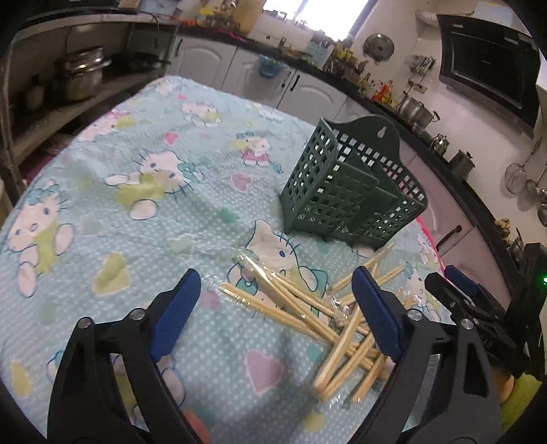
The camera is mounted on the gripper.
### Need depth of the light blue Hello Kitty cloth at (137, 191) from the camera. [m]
The camera is 0.187 m from the light blue Hello Kitty cloth at (137, 191).

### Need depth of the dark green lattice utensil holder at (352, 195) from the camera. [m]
The camera is 0.214 m from the dark green lattice utensil holder at (352, 195).

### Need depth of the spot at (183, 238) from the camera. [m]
The camera is 0.180 m from the spot at (183, 238).

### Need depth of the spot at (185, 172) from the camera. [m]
The camera is 0.239 m from the spot at (185, 172).

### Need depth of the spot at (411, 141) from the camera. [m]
The camera is 0.678 m from the spot at (411, 141).

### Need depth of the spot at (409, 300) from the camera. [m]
The camera is 0.253 m from the spot at (409, 300).

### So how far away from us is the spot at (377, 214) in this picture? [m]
Maybe 0.242 m.

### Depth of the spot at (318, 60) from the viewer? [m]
Approximately 1.411 m.

